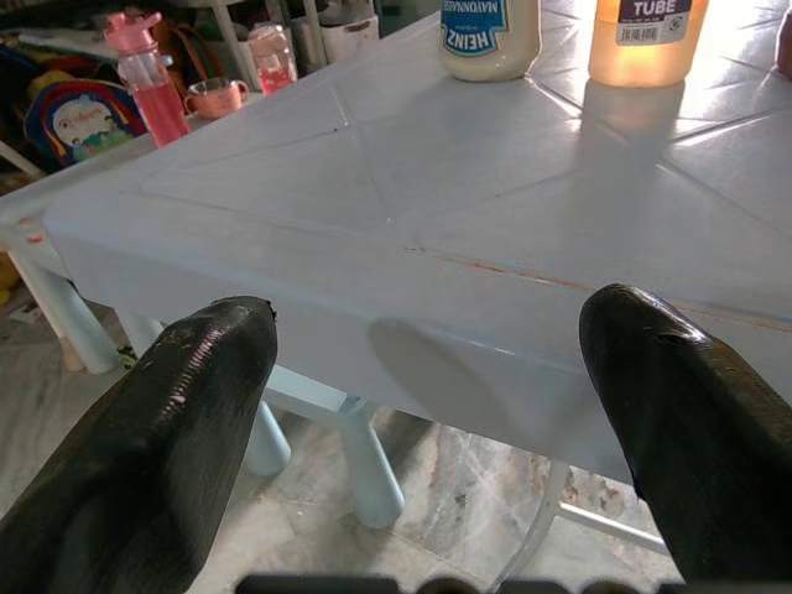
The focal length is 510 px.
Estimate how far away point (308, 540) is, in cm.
87.7
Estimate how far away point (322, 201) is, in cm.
21.2
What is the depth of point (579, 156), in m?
0.219
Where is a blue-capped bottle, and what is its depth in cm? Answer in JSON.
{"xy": [490, 37], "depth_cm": 29.7}
